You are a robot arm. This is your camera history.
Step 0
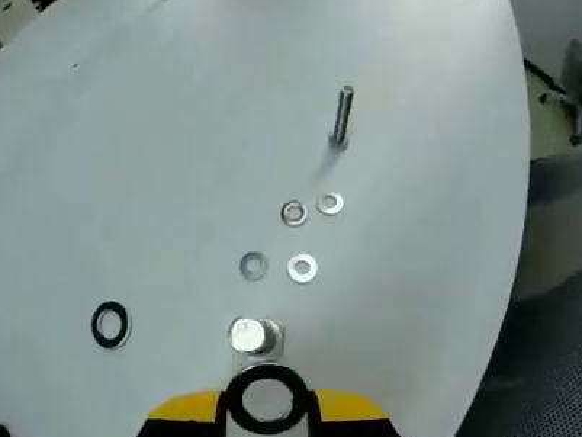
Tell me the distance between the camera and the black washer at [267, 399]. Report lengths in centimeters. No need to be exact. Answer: ~17 cm
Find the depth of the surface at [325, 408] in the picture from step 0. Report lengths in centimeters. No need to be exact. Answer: ~8 cm
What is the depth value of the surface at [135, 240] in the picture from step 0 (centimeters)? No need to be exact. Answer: ~22 cm
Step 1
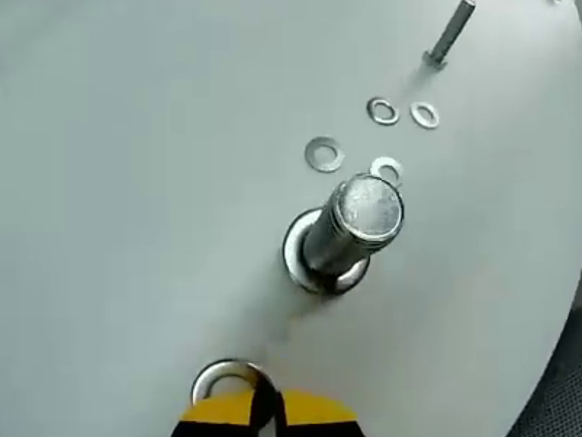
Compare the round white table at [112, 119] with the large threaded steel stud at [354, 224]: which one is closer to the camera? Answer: The large threaded steel stud
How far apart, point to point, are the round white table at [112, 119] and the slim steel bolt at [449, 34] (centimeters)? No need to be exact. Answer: ~21 cm
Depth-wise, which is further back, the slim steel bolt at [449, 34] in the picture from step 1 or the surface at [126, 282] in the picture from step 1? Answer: The slim steel bolt at [449, 34] in the picture from step 1
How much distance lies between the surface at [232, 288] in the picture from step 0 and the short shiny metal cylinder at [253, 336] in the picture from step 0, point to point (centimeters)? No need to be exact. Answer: ~8 cm
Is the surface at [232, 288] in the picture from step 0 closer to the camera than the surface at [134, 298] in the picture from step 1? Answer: No
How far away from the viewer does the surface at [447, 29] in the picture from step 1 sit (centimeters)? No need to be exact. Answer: ~15 cm
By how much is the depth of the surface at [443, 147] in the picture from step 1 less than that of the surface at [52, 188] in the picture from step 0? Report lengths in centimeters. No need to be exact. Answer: 8 cm
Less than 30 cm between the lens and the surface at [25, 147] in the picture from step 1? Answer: Yes
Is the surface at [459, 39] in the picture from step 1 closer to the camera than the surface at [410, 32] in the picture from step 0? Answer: Yes
